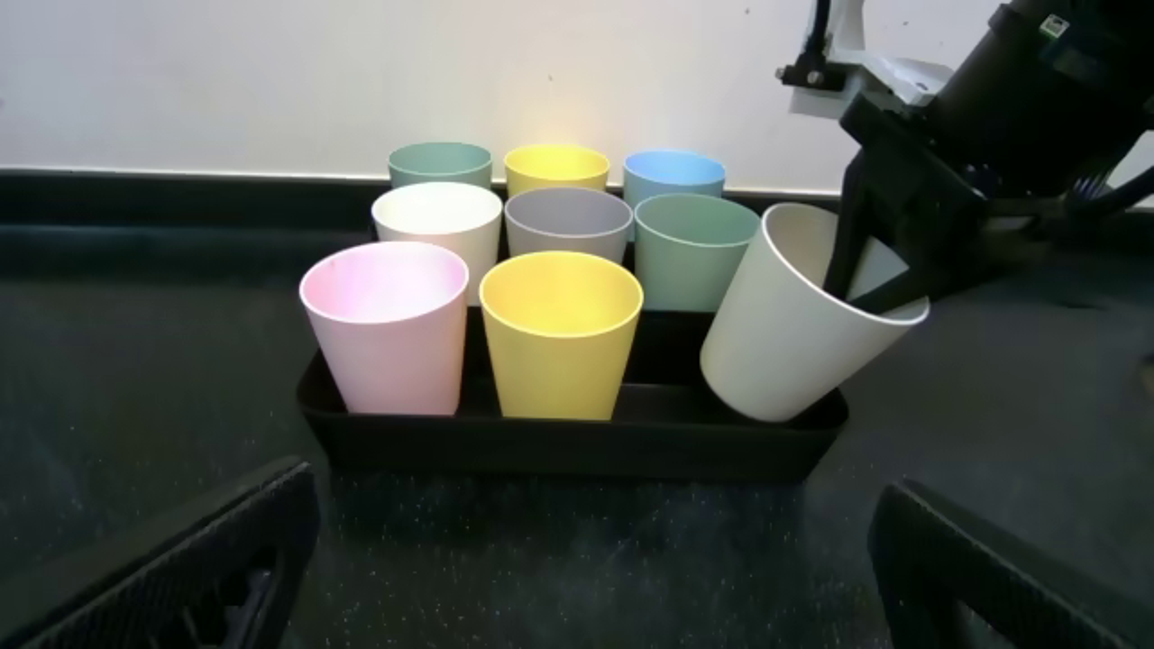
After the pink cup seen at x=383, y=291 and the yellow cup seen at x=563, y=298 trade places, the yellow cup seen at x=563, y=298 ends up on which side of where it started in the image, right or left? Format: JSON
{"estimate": "left"}

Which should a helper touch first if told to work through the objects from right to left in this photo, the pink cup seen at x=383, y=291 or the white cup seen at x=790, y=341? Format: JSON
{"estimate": "the white cup"}

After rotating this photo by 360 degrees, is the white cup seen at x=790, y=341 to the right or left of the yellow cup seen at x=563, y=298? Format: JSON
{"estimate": "right"}

